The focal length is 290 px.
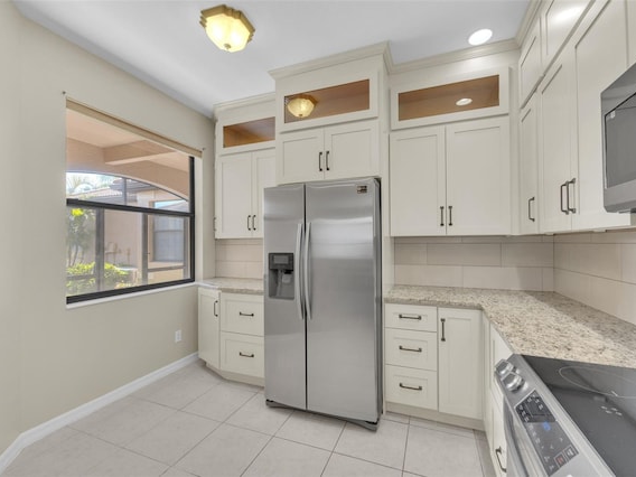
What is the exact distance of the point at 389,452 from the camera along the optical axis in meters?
1.72

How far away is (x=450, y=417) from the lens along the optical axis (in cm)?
192

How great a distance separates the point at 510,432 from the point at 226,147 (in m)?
3.15

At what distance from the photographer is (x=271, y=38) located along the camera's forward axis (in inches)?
79.3

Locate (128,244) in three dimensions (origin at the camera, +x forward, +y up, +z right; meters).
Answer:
(2.67, -0.06, -1.69)

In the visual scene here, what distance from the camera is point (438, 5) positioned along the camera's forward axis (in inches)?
66.7

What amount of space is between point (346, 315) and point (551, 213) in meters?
1.31

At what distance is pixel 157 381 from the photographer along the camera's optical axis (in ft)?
8.80

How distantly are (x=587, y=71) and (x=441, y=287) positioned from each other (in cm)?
167

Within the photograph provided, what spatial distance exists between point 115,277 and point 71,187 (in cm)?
78

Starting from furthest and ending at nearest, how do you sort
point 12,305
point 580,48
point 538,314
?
1. point 12,305
2. point 538,314
3. point 580,48

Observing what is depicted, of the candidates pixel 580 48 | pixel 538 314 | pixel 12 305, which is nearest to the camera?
pixel 580 48

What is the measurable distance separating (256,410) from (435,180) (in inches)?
87.0

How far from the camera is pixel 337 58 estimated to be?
7.14 feet

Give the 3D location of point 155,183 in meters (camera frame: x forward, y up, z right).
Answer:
(2.93, 0.55, -1.60)

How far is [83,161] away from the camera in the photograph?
92.0 inches

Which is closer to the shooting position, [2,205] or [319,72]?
[2,205]

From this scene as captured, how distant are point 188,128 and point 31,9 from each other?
133cm

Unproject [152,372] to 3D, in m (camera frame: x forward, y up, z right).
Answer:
(2.69, -1.21, -1.49)

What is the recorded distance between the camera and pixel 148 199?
112 inches

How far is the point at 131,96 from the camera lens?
99.9 inches

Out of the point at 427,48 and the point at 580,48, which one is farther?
the point at 427,48
